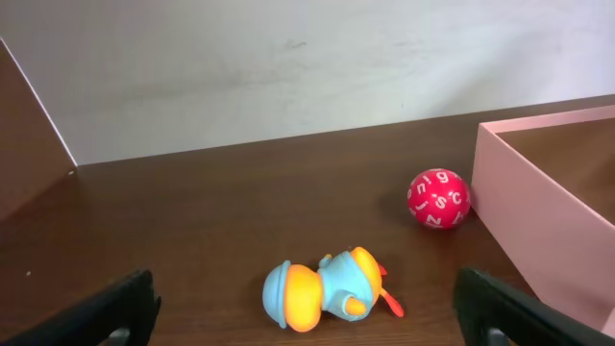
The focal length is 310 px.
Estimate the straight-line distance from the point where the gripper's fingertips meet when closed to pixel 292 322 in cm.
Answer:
17.0

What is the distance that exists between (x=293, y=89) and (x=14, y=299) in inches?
19.50

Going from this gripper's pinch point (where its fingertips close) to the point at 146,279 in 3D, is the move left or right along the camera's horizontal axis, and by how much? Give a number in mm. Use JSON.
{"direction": "left", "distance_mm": 46}

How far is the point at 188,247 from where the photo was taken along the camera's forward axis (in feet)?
1.261

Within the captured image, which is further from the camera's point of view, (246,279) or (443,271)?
(246,279)

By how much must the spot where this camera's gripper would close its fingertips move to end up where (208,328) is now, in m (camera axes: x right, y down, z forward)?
(-0.091, 0.106, 0.186)

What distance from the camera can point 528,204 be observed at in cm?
25.6

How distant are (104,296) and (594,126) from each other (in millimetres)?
430

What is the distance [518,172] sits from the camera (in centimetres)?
26.5

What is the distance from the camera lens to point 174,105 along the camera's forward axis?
0.622 metres

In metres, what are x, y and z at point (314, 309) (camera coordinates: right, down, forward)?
(0.004, 0.108, 0.246)

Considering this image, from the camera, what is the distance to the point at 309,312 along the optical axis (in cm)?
24.4

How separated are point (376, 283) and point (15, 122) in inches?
28.11

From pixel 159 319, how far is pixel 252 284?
9.3cm

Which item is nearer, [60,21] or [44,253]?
[44,253]

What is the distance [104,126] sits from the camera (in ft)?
2.135

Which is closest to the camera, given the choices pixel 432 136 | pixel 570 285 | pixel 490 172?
pixel 570 285

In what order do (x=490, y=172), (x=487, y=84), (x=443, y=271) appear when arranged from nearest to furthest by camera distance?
(x=443, y=271) → (x=490, y=172) → (x=487, y=84)

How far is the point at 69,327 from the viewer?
0.062 m

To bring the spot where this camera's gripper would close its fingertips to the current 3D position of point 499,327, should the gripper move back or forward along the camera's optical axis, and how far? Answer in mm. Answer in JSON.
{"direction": "back", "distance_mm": 21}

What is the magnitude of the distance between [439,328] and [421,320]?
15mm

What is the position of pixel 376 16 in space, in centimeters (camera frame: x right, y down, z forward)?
(11.4, -26.9, 53.1)

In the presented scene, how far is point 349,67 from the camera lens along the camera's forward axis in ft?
1.880

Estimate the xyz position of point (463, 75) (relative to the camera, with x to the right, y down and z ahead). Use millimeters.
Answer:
(285, -181, 571)

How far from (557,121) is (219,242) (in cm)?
39.8

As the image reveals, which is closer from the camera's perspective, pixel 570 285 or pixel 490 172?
pixel 570 285

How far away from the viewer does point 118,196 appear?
534mm
